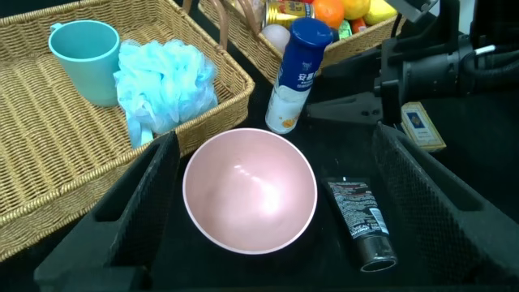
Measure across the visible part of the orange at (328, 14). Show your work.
True span ≈ 5.6 cm
Edge pixels: (315, 14), (343, 14)
Span in the image = 343 - 315 = 28 px
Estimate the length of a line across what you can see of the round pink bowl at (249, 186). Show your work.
True span ≈ 14.8 cm
Edge pixels: (203, 144), (297, 238)
Span in the image = sqrt((297 - 203)^2 + (238 - 144)^2) = 133 px
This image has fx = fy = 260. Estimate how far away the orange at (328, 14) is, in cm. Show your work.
Distance from the camera = focal length * true span / span in the image = 260 * 5.6 / 28 = 52.0 cm
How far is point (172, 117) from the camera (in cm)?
31.7
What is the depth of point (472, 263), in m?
0.07
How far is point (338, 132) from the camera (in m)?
0.43
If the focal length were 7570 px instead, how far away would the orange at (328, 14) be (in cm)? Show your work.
Distance from the camera = focal length * true span / span in the image = 7570 * 5.6 / 28 = 1514.0 cm
